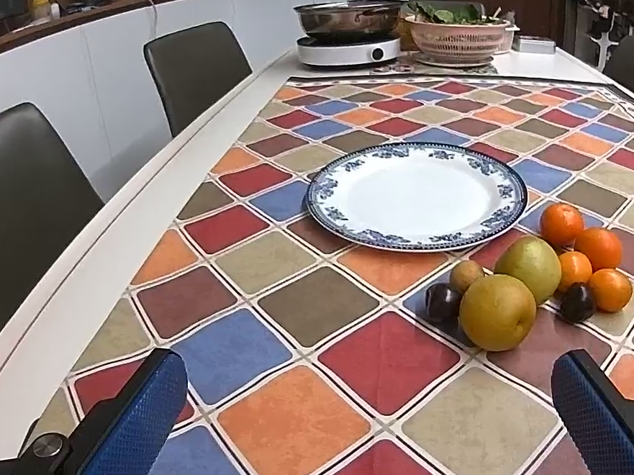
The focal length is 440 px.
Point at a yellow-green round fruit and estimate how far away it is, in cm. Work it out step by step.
Position in the image: (496, 314)
Endpoints: (480, 347), (514, 278)
Size in pixels = √((514 − 480)² + (347 − 278)²) = 77 px
Actual size ≈ 4.8 cm
Distance = focal length × actual size / size in pixels = 440 × 4.8 / 77 = 27.4 cm
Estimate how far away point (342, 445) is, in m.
0.22
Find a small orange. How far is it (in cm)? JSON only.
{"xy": [599, 246], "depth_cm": 31.4}
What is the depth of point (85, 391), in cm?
23.7
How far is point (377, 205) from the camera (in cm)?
43.6
